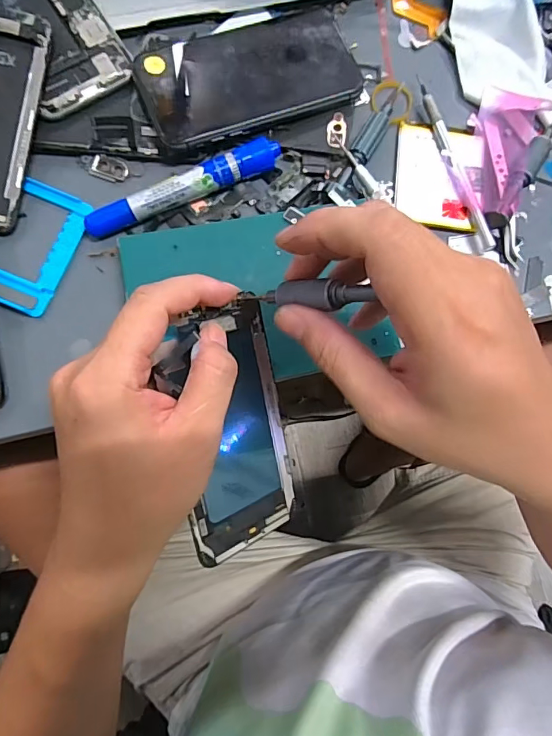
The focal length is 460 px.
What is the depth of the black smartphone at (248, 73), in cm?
31.6
